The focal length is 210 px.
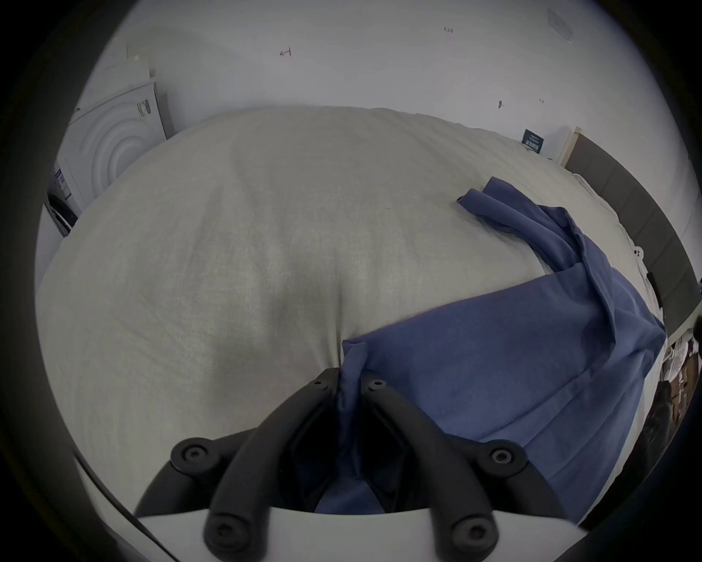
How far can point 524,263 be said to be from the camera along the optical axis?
0.156m

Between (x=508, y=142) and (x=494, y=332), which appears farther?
(x=508, y=142)

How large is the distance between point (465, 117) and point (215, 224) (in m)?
1.115

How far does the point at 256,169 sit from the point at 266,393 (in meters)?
0.240

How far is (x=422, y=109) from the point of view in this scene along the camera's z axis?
677 millimetres

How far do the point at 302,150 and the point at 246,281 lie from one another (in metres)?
0.219

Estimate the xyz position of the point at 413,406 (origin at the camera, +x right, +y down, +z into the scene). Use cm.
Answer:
(2.5, 5.0, 7.1)

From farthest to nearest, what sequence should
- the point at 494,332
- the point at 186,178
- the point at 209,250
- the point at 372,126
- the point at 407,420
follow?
the point at 372,126 > the point at 186,178 > the point at 209,250 > the point at 494,332 > the point at 407,420

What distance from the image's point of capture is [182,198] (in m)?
0.181

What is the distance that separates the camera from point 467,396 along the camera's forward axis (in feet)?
0.312

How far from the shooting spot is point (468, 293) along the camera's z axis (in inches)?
5.19

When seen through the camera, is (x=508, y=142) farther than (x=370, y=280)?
Yes

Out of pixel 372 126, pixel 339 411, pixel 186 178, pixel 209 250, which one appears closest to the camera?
pixel 339 411

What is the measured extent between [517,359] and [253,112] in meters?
0.918

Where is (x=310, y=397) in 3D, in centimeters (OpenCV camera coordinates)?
(-1.7, 4.8, 7.7)

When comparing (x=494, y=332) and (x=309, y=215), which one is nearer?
(x=494, y=332)

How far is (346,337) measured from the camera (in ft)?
0.361

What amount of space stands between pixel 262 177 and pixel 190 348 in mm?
189

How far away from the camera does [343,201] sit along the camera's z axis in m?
0.178

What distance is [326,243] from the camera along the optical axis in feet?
0.485

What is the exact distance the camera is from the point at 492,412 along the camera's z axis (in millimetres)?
88

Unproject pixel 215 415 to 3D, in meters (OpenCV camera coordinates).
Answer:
(-0.071, 0.070, 0.078)

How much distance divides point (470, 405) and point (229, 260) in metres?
0.182
